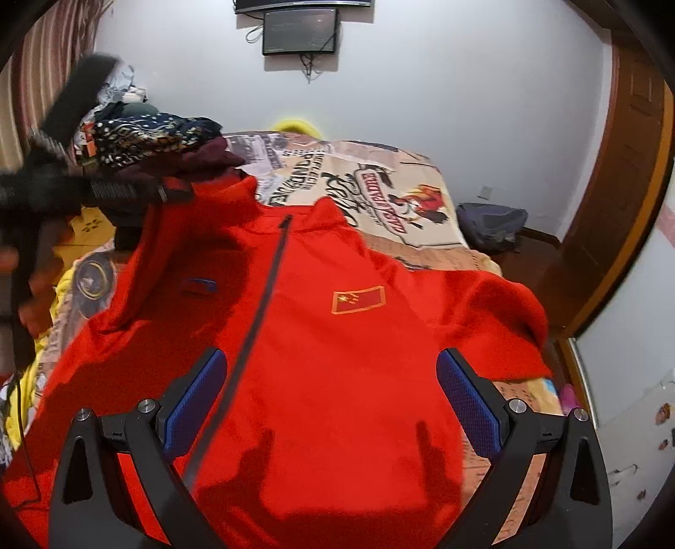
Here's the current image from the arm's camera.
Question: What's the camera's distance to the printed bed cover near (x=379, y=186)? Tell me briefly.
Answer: I'd say 639 mm.

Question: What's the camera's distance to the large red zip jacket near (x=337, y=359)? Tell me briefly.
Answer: I'd say 229 mm.

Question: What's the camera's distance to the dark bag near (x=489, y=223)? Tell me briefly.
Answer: I'd say 1249 mm.

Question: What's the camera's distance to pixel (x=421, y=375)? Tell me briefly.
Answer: I'd say 202 mm.

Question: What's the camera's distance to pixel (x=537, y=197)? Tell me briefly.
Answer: I'd say 1349 mm.

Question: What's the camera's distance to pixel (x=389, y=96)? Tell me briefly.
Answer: I'd say 1135 mm.

